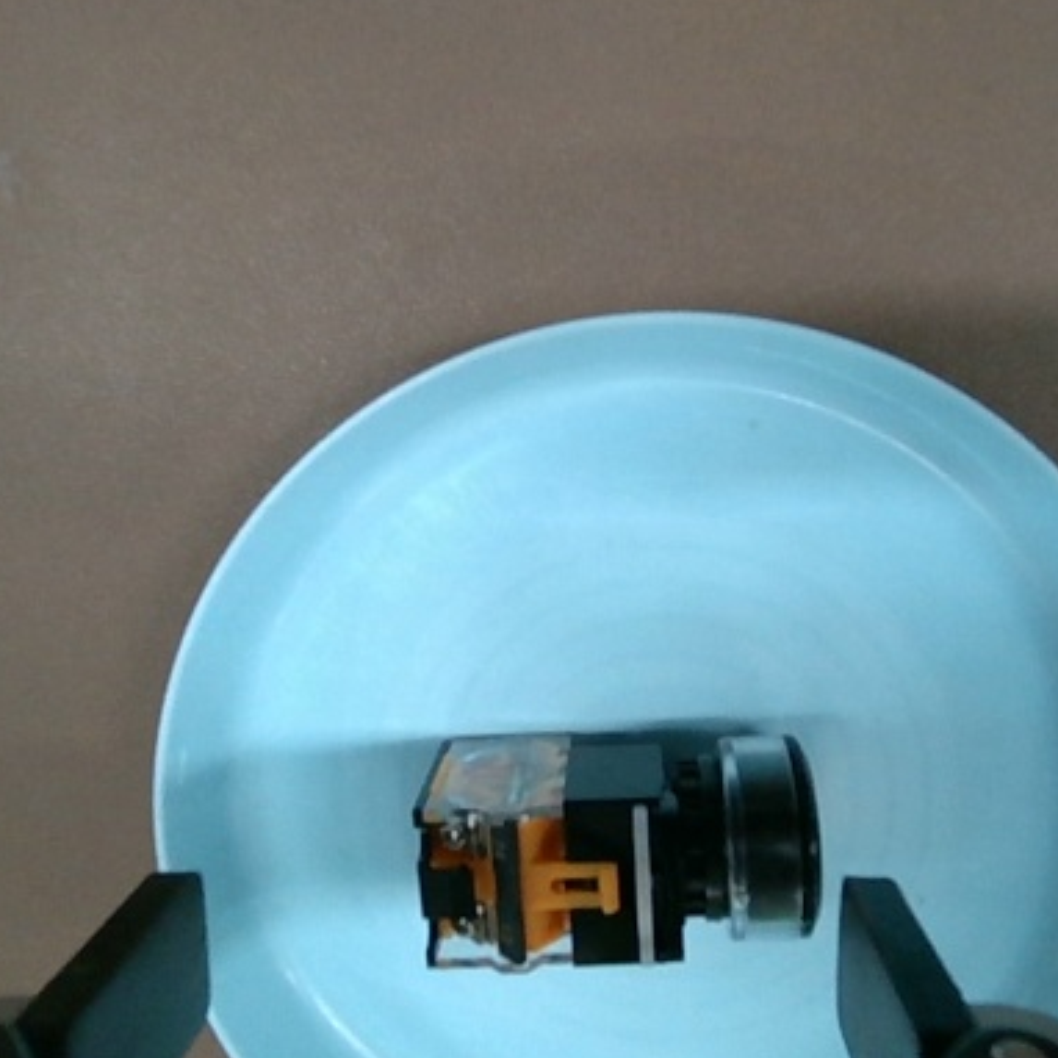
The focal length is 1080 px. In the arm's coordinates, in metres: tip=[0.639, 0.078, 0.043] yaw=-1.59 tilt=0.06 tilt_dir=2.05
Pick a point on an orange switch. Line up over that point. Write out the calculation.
Orange switch: pixel (616, 854)
Where the gripper would land: (531, 901)
Offset right in the picture ≈ 0.014 m
Offset up in the picture ≈ 0.008 m
Picture right, in the arm's axes = (cos(yaw), sin(yaw)) = (cos(-1.59), sin(-1.59)) = (-0.019, -1.000)
Picture up, in the arm's axes = (-sin(yaw), cos(yaw)) = (1.000, -0.019)
Move = offset right · picture right + offset up · picture up = 0.014 · (-0.019, -1.000) + 0.008 · (1.000, -0.019) = (0.008, -0.014) m
Goal = tip + move = (0.639, 0.078) + (0.008, -0.014) = (0.647, 0.064) m
Length of the move = √(0.008² + (-0.014)²) = 0.016 m
Lined up before moving (within 0.02 m)? 0.016 < 0.02, so yes
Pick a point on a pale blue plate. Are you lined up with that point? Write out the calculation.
Pale blue plate: pixel (666, 522)
Where the gripper would land: (531, 901)
Offset right in the picture ≈ 0.023 m
Offset up in the picture ≈ 0.059 m
Picture right, in the arm's axes = (cos(yaw), sin(yaw)) = (cos(-1.59), sin(-1.59)) = (-0.019, -1.000)
Picture up, in the arm's axes = (-sin(yaw), cos(yaw)) = (1.000, -0.019)
Move = offset right · picture right + offset up · picture up = 0.023 · (-0.019, -1.000) + 0.059 · (1.000, -0.019) = (0.059, -0.024) m
Goal = tip + move = (0.639, 0.078) + (0.059, -0.024) = (0.698, 0.054) m
Length of the move = √(0.059² + (-0.024)²) = 0.064 m
Lined up (within 0.02 m)? 0.064 ≥ 0.02, so no
